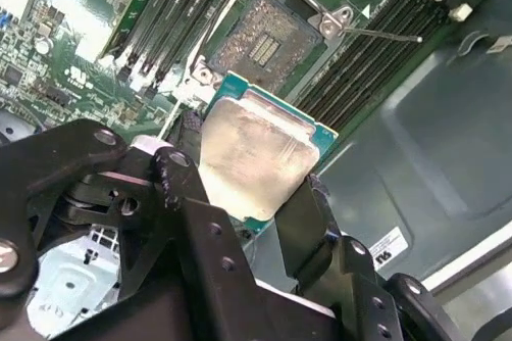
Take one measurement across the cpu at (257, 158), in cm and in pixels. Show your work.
Physical size: about 4.1 cm
Opposite edges: (202, 126), (299, 184)
Size in pixels = sqrt((299 - 202)^2 + (184 - 126)^2) = 113 px
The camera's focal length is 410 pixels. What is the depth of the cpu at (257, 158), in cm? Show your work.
Distance = focal length * physical size / size in pixels = 410 * 4.1 / 113 = 14.9 cm
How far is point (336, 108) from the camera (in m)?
0.285
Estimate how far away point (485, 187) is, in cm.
18.5
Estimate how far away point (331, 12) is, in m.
0.249
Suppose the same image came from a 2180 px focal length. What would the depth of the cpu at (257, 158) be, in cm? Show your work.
Distance = focal length * physical size / size in pixels = 2180 * 4.1 / 113 = 79.1 cm
